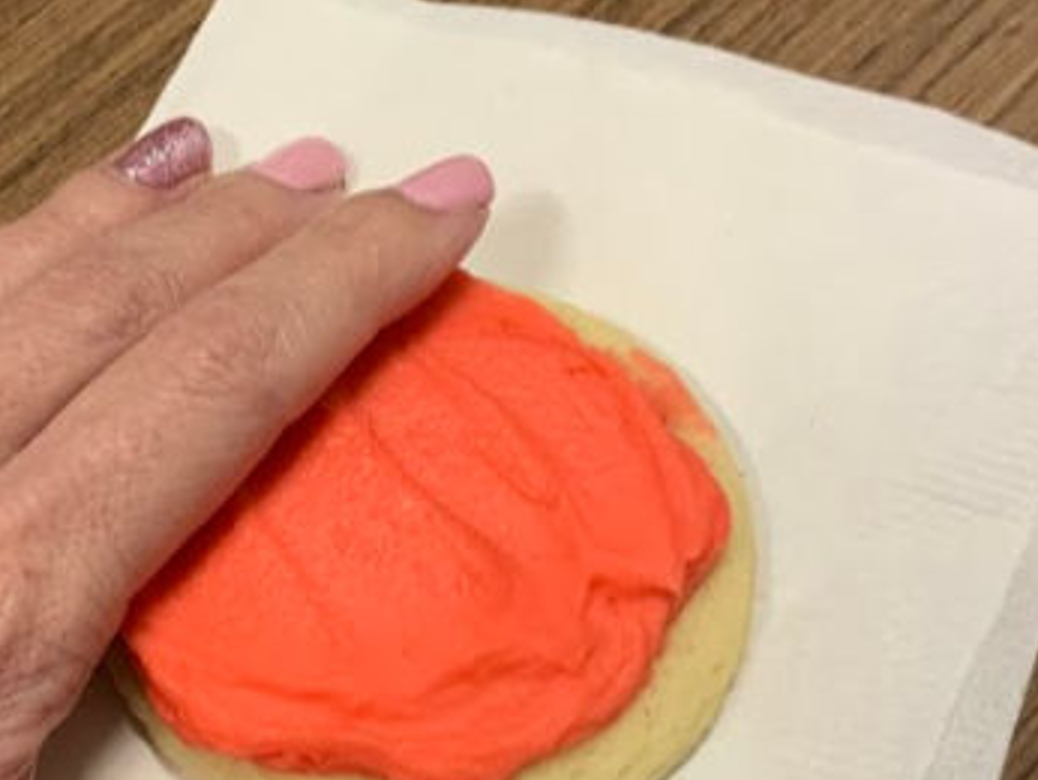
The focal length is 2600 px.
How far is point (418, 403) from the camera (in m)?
0.36
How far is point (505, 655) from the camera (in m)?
0.34
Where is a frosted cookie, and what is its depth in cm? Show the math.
Position in the image: (457, 592)
Endpoints: (175, 766), (715, 430)
Apparent size = sqrt((715 - 175)^2 + (766 - 430)^2) = 636 px
Physical size: about 8.7 cm
Depth = focal length * physical size / apparent size = 2600 * 8.7 / 636 = 35.6 cm
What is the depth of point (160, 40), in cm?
43.2
